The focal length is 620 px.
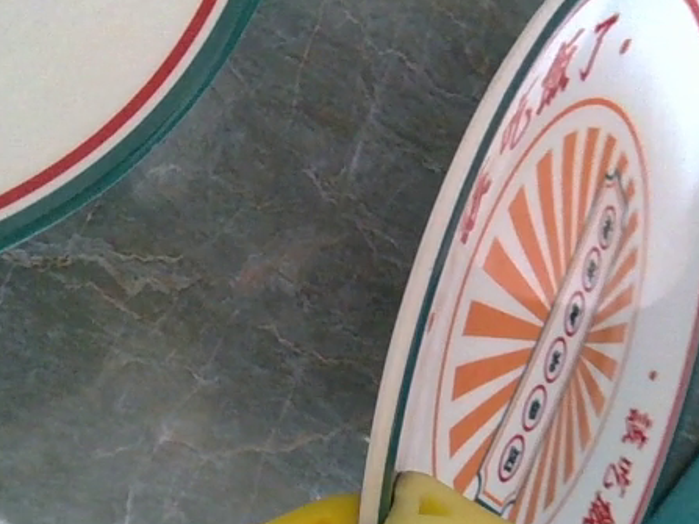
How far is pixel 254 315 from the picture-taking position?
14.1 cm

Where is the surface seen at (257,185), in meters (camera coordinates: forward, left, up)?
(0.135, 0.020, 0.016)

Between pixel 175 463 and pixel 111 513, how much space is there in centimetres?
1.7

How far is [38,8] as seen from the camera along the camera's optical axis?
0.105 meters

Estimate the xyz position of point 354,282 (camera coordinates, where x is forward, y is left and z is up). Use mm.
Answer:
(150, -1, -5)

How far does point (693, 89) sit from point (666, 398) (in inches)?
3.70

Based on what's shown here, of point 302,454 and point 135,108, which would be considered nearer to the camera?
point 135,108

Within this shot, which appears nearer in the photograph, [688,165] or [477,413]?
[477,413]

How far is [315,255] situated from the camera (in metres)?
0.144

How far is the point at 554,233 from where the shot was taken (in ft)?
0.474

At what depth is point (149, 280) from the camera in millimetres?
130

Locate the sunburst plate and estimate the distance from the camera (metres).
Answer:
(566, 304), 0.156 metres

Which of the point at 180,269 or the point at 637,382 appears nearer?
the point at 180,269

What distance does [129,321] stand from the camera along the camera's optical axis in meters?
0.130

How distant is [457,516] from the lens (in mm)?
77

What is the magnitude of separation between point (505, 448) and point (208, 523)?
0.075m

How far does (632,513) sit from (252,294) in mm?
142

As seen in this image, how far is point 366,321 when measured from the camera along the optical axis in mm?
154
